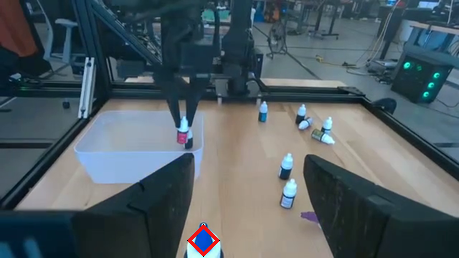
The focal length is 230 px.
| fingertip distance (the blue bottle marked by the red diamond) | 10 centimetres. |
